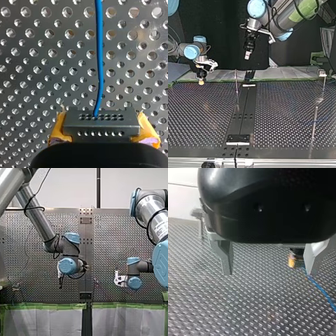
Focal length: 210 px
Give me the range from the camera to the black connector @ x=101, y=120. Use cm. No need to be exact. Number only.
12

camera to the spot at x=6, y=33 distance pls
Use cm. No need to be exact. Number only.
22

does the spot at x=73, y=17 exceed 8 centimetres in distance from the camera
yes

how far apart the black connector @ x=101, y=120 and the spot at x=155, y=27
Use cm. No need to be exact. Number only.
12

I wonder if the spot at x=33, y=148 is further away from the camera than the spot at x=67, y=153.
yes

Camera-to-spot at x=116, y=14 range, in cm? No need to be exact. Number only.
19

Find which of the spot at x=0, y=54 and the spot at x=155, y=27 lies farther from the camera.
spot at x=0, y=54

